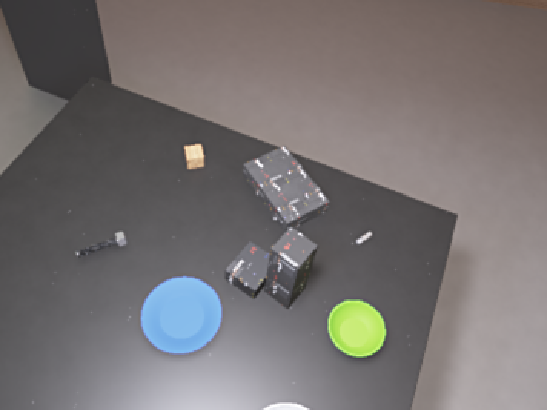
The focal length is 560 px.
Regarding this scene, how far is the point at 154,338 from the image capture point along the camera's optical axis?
1.219m

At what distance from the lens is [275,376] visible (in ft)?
3.989

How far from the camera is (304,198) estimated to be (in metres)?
1.409

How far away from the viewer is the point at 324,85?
269.8cm

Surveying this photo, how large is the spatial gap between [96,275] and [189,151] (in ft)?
1.280

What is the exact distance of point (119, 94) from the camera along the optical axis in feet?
5.288

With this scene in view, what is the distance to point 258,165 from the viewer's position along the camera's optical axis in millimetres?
1454

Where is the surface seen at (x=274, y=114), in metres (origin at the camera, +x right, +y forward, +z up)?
(0.003, 2.566, 0.423)

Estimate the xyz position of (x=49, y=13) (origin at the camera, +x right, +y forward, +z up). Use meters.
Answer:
(-0.852, 2.076, 0.732)

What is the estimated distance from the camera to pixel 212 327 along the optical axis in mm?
1242

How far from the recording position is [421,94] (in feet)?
8.918

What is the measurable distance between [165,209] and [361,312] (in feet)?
1.766

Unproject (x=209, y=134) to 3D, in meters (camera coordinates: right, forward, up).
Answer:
(-0.179, 1.558, 0.200)

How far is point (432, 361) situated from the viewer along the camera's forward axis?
6.559 feet
